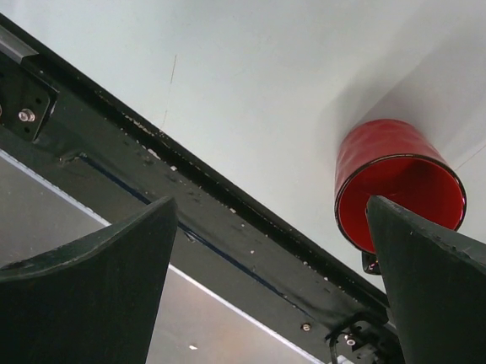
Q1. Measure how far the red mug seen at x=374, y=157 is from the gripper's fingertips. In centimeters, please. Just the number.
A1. 9.9

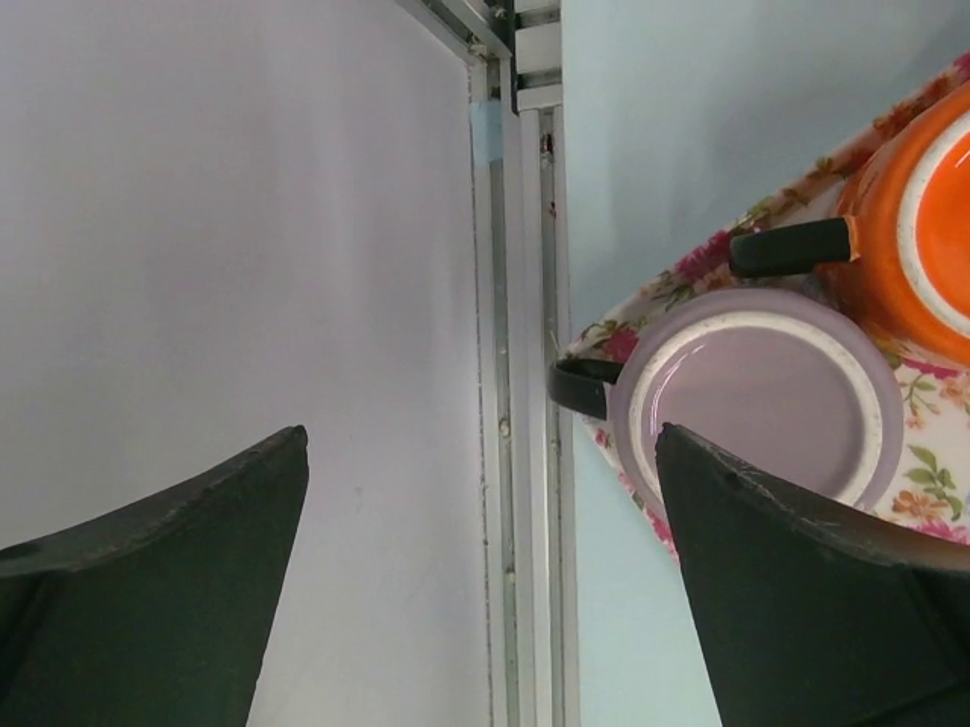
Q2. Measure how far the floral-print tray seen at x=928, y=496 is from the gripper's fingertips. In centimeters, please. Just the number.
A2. 19.7

